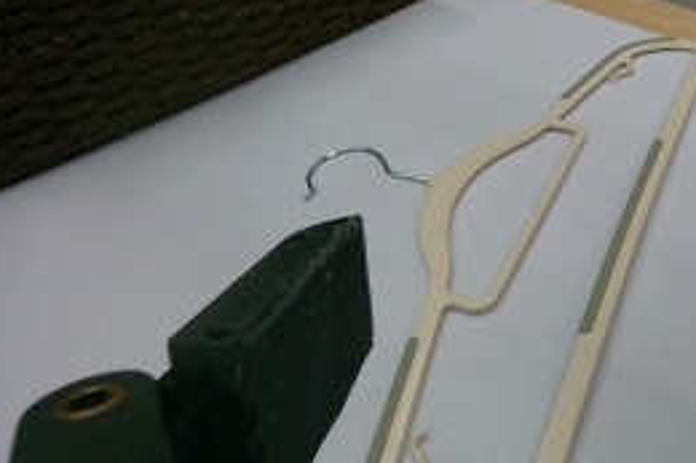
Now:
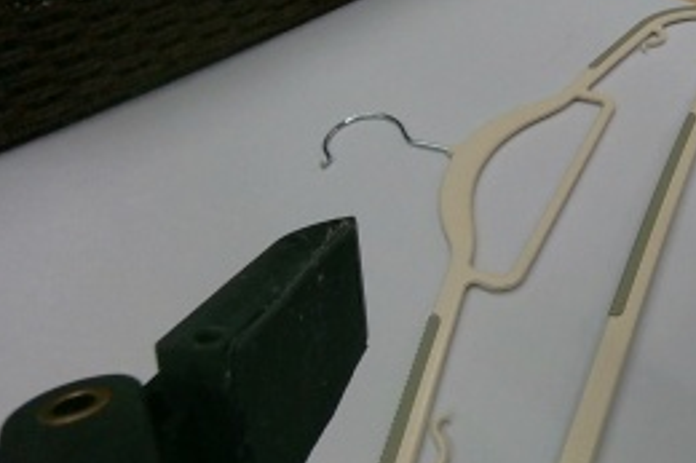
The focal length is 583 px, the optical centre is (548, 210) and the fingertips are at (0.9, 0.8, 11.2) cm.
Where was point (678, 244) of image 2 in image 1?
[645, 264]
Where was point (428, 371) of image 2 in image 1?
[407, 391]
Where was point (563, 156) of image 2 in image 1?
[536, 183]
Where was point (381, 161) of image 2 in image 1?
[362, 192]
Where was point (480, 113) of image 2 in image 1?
[457, 144]
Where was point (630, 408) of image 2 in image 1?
[599, 420]
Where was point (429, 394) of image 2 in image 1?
[408, 413]
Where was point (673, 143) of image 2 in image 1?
[640, 168]
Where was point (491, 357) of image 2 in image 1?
[467, 375]
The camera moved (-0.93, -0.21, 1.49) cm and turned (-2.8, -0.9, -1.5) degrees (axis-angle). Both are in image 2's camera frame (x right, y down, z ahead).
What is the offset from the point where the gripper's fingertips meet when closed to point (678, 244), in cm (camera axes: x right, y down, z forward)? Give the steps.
Match in image 1: (645, 264)
Lens distortion: small
Without the rotation = (645, 264) rotated by (2.8, 0.9, 1.5) degrees = (653, 238)
Shift in x = 653 - 678 = -25 px
Pixels from centre = 653 - 548 = 105 px
Depth = (focal length × move right - pixels from centre × move ahead) / shift = (583 × (-0.93) - 105 × 1.49) / (-25) = (-542.19 - 156.45) / (-25) = -698.64 / (-25) = 27.9 cm
Right of the camera = (x - centre x) × depth / focal length = (678 - 548) × 27.9 / 583 = 6.2 cm
Down from the camera = (y - centre y) × depth / focal length = (244 - 210) × 27.9 / 583 = 1.6 cm
Offset = (right, down, depth) - fingertips = (6.2, 1.6, 27.9) - (0.9, 0.8, 11.2) = (5.3, 0.8, 16.7) cm
Between the fingers? no
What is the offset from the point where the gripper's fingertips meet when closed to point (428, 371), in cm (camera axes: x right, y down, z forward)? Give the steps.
Match in image 1: (407, 391)
Lens distortion: small
Without the rotation = (407, 391) rotated by (2.8, 0.9, 1.5) degrees = (414, 356)
Shift in y = 356 - 371 = -15 px
Pixels from centre = 356 - 210 = 146 px
Depth = (focal length × move down - pixels from centre × move ahead) / shift = (583 × (-0.21) - 146 × 1.49) / (-15) = (-122.43 - 217.54) / (-15) = -339.97 / (-15) = 22.7 cm
Right of the camera = (x - centre x) × depth / focal length = (428 - 548) × 22.7 / 583 = -4.7 cm
Down from the camera = (y - centre y) × depth / focal length = (371 - 210) × 22.7 / 583 = 6.3 cm
Offset = (right, down, depth) - fingertips = (-4.7, 6.3, 22.7) - (0.9, 0.8, 11.2) = (-5.6, 5.5, 11.5) cm
Between the fingers? no
